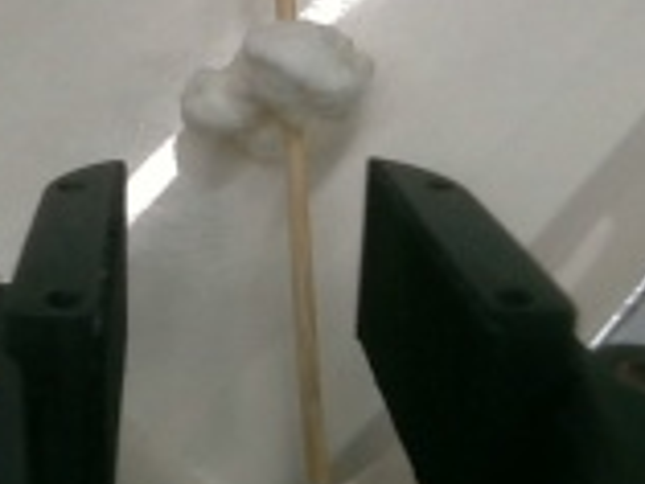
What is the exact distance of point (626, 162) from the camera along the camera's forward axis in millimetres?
145

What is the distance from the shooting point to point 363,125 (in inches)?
5.46

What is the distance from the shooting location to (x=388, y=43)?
0.467 ft

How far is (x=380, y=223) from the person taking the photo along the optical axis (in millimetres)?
96

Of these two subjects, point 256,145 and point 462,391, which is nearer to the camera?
point 462,391

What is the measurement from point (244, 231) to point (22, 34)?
46 mm

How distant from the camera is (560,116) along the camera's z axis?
0.477 ft

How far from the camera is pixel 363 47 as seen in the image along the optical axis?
14.1cm

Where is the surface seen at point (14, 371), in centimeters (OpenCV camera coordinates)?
(-2.4, 1.0, 6.7)

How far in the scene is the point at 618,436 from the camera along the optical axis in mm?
67

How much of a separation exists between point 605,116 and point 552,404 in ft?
0.27

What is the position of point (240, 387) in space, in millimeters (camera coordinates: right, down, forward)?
(-12, 20, 126)

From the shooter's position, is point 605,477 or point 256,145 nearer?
point 605,477

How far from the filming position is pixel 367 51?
141 millimetres

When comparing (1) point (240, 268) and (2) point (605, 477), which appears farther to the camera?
(1) point (240, 268)

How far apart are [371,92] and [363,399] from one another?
46 millimetres

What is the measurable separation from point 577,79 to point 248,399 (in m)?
0.07

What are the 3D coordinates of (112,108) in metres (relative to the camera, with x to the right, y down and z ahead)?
(-0.032, -0.020, 0.131)

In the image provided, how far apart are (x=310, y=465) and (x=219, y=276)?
0.094 ft

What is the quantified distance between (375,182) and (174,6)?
0.06m

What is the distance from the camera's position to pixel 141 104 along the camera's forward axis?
13.2 cm
